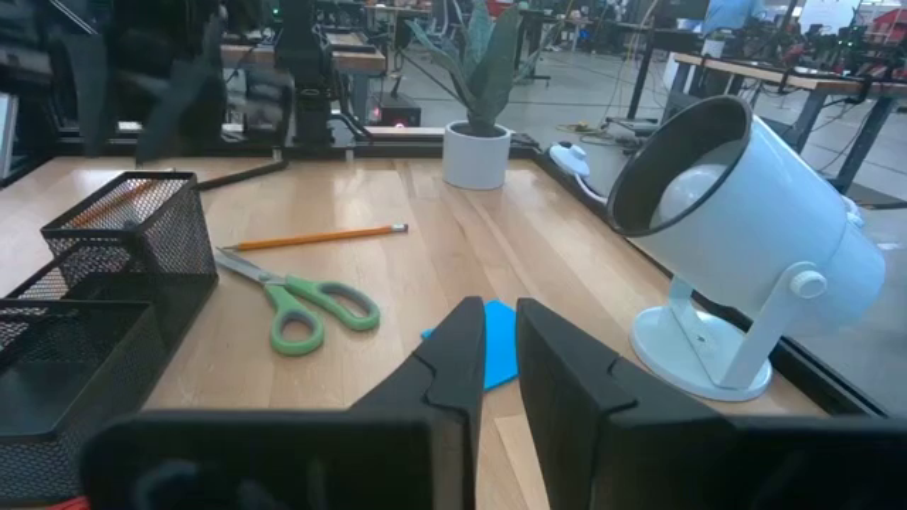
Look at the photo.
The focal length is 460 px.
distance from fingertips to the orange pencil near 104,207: 317 millimetres
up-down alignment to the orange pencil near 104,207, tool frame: down 22 millimetres
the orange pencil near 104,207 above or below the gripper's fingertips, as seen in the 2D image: above
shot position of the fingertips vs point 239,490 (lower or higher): higher
